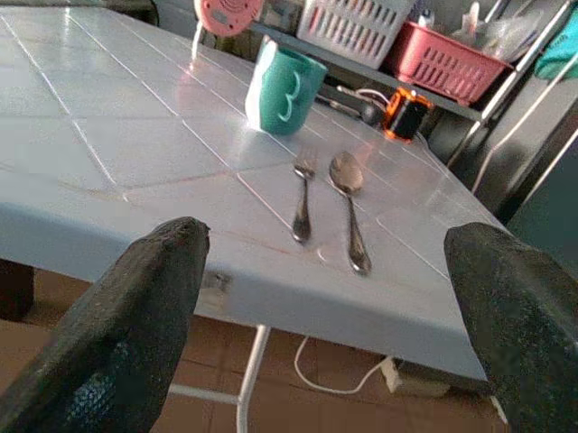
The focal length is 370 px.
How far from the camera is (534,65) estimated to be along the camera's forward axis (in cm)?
87.3

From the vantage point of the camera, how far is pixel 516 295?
2.81 inches

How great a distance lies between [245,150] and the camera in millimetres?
379

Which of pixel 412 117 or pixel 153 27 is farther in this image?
pixel 153 27

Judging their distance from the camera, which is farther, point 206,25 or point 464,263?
point 206,25

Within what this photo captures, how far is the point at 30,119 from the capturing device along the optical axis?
272mm

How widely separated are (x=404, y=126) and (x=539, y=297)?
0.702 m

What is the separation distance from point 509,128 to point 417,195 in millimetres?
597

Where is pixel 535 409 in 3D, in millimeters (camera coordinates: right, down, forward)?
(45, 37, 67)

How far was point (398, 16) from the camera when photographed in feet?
2.681

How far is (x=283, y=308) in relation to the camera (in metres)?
0.236

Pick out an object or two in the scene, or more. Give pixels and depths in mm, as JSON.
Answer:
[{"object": "teal mug", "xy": [286, 90], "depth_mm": 412}]

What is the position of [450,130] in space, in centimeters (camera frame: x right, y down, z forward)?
(47.6, -23.4, 108.2)

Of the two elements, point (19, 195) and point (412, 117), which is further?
point (412, 117)

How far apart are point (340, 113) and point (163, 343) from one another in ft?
2.342

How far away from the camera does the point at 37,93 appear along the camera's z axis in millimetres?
313

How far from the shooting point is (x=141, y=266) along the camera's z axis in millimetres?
71

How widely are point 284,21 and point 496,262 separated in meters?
0.897
